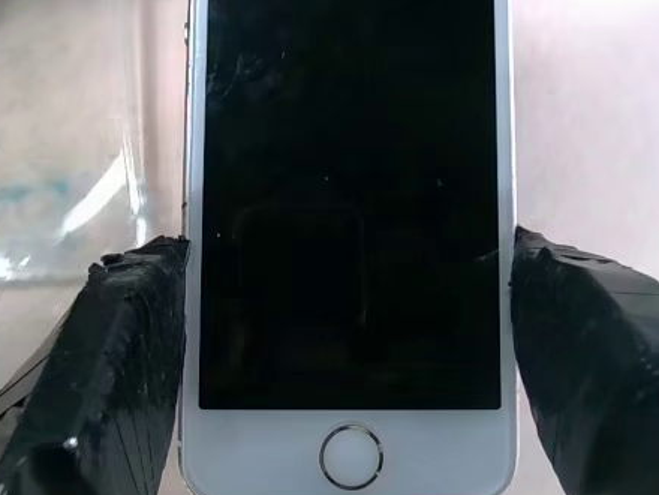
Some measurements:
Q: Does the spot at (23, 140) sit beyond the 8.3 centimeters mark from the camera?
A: Yes.
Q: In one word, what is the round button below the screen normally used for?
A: Navigation
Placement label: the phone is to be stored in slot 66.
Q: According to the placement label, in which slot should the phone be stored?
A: Slot 66
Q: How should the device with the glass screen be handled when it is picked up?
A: It should be gripped gently by its side edges, without pressing on the glass.
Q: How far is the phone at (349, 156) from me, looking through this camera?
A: 9.5 centimeters.
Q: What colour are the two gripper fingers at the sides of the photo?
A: The two gripper fingers are black.
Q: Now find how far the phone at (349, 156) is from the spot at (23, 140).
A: 9.5 centimeters.
